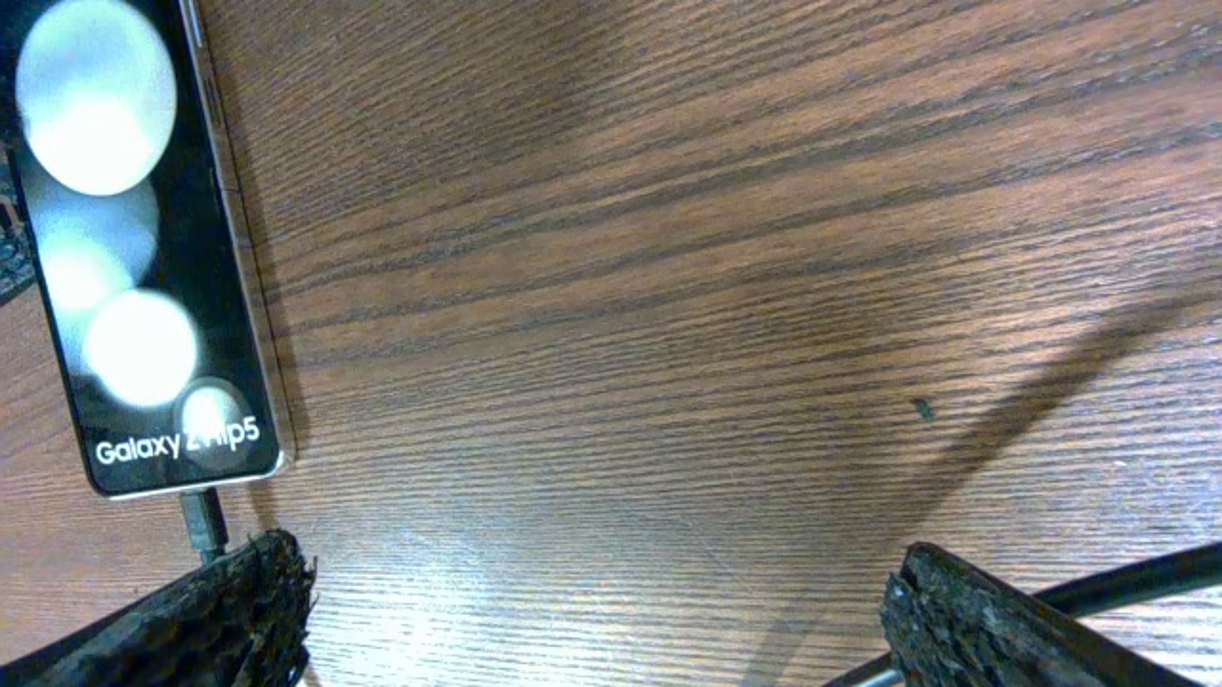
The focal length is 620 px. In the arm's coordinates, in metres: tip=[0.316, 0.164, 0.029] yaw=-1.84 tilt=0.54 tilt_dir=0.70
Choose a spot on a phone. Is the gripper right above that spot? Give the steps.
Phone: at (117, 140)
Going straight down, the gripper lands at: (691, 484)
Gap right in the image: about -0.177 m
Gap up in the image: about 0.082 m
Image right, in the arm's axes = (cos(yaw), sin(yaw)) = (cos(-1.84), sin(-1.84)) = (-0.266, -0.964)
Image up, in the arm's axes = (-sin(yaw), cos(yaw)) = (0.964, -0.266)
Move = gap right * image right + gap up * image up = -0.177 * (-0.266, -0.964) + 0.082 * (0.964, -0.266) = (0.126, 0.149) m
Target = tip + move = (0.316, 0.164) + (0.126, 0.149) = (0.442, 0.313) m
Length of the move = sqrt(0.126^2 + 0.149^2) = 0.195 m
Lined up (within 0.02 m)? 0.195 >= 0.02, so no
